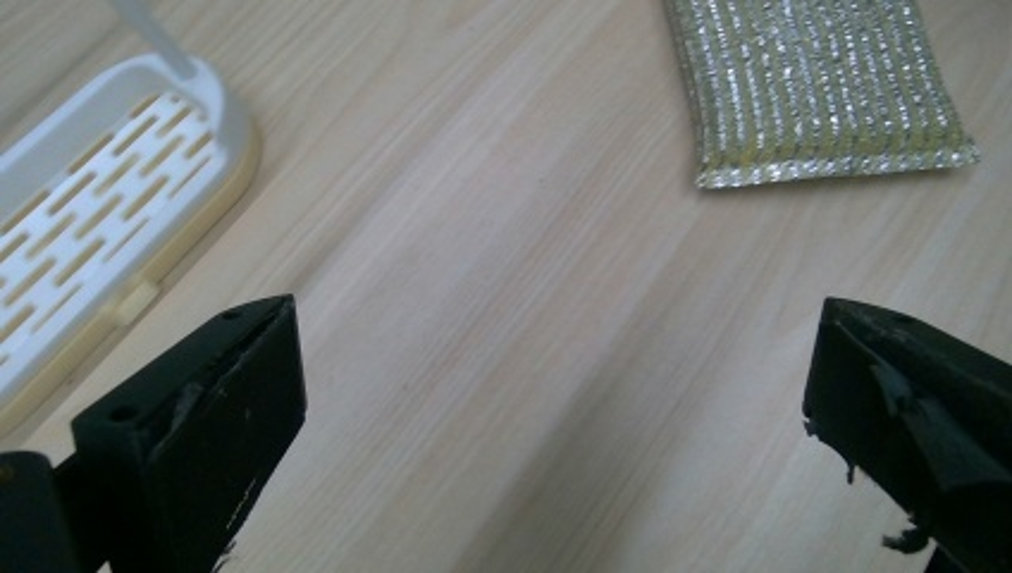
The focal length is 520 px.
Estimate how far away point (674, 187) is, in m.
0.19
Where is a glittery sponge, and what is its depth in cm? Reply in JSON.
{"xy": [819, 99], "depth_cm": 19.6}
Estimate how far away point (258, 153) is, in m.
0.21
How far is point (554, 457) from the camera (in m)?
0.16
